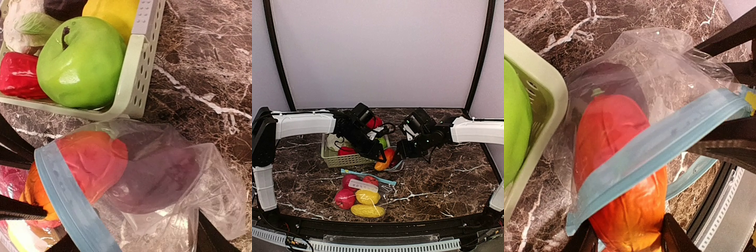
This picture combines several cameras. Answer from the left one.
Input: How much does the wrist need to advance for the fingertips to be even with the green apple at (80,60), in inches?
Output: 1.9 inches
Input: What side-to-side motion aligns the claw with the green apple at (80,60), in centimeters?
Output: 4.0 centimeters to the left
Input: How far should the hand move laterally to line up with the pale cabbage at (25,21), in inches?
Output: 6.3 inches to the left
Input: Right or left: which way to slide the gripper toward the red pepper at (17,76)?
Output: left
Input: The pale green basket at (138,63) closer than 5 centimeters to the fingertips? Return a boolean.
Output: false
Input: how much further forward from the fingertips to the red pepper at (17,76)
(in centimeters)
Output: 13.0 centimeters
